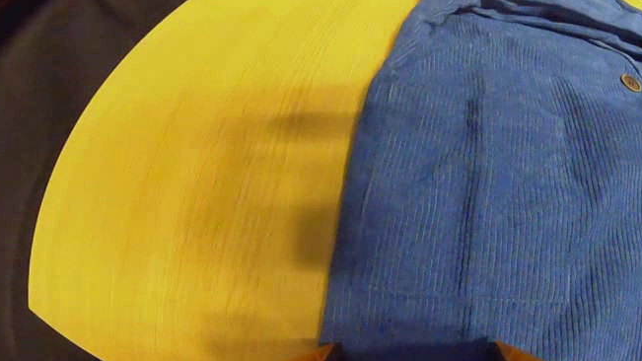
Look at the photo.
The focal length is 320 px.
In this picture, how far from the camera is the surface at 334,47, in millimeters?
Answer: ~249 millimeters
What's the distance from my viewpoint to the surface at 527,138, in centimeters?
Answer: ~15.4 centimeters
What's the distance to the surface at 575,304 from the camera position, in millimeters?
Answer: ~103 millimeters
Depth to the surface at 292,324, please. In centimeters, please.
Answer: ~15.4 centimeters
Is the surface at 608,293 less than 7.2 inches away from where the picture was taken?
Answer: yep
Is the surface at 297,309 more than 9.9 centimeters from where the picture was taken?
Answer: yep
